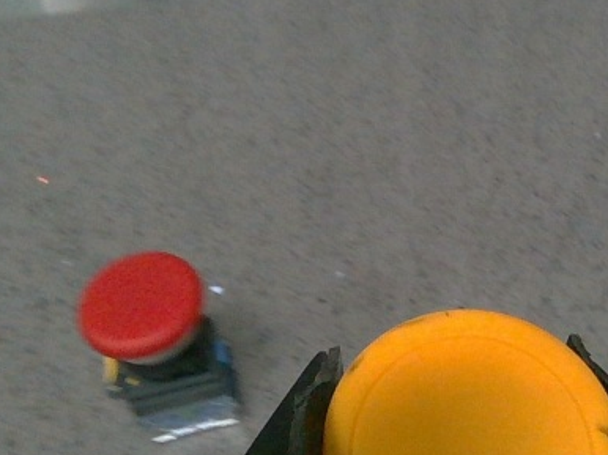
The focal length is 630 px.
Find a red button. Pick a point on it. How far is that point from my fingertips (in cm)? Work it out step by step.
Where the fingertips would meet: pixel (438, 365), depth ≈ 10.2 cm
Red button: pixel (140, 306), depth ≈ 18.9 cm
Forward = object depth − fingertip depth = 18.9 − 10.2 = 8.7 cm
Right of the fingertips ≈ -8.2 cm
Down from the fingertips ≈ 0.1 cm
Straight-line distance = √(forward² + right² + down²) = √(8.7² + (-8.2)² + 0.1²) = 12.0 cm
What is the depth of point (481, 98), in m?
0.388
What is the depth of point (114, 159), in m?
0.341
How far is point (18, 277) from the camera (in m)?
0.287
